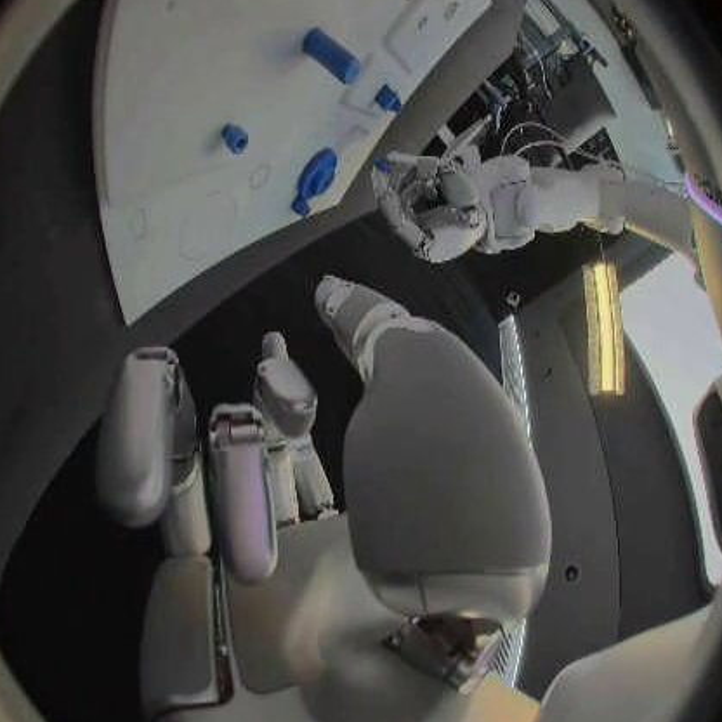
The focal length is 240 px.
[request] How far away does pixel (x=287, y=157) sit from the point where this was shot, in inches?
[reply] 7.6 inches
[request] What's the 3D distance pixel (x=224, y=224) to pixel (x=157, y=202), in inches?
[reply] 3.5 inches
[request] Tell me which of pixel (x=205, y=262) and pixel (x=210, y=144) is more distant from the lens.
[reply] pixel (x=205, y=262)
[request] Between pixel (x=188, y=311) and pixel (x=196, y=153), which is at greater depth?
[reply] pixel (x=188, y=311)
[request] Please determine how far apart pixel (x=287, y=157) and pixel (x=210, y=144) are. Use inches.
[reply] 3.9 inches
